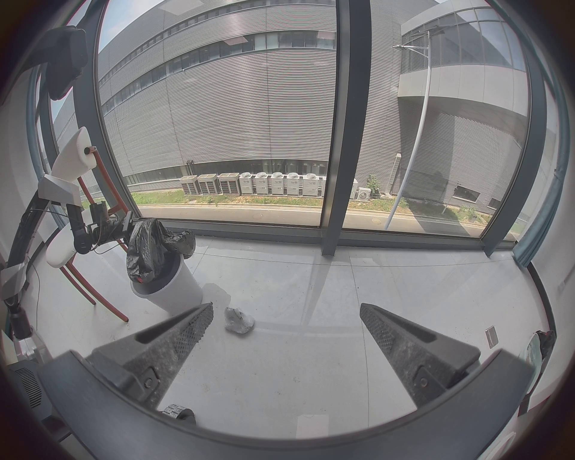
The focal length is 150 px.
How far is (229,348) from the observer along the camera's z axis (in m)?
0.45

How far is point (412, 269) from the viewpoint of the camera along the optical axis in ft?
2.19

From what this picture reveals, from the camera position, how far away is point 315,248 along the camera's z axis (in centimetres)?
80.0

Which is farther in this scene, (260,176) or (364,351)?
(260,176)

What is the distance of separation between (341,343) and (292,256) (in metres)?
0.44

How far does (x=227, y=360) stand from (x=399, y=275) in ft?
2.70

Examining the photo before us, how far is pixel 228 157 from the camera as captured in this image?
2.087ft

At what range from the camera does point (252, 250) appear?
0.80 metres

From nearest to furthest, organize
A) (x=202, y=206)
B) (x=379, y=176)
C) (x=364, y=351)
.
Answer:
(x=364, y=351) → (x=379, y=176) → (x=202, y=206)

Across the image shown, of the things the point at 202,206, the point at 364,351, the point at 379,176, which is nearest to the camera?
the point at 364,351

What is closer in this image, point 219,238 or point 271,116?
point 271,116

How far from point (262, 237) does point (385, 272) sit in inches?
25.94

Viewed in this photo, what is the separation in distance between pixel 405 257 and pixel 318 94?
874mm

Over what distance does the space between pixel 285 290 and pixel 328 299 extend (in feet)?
0.60

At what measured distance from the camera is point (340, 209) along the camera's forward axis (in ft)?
1.79

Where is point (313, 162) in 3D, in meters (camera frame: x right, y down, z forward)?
(0.112, -0.296, 0.634)

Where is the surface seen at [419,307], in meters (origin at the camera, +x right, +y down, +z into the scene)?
(0.588, 0.338, 0.514)

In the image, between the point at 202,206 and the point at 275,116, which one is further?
the point at 202,206

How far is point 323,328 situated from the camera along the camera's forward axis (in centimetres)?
50.8

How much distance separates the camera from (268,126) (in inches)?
21.45

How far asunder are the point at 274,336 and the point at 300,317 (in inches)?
4.63

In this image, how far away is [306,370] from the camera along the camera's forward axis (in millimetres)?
400

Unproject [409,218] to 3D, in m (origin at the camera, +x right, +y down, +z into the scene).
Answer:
(0.690, -0.073, 0.736)
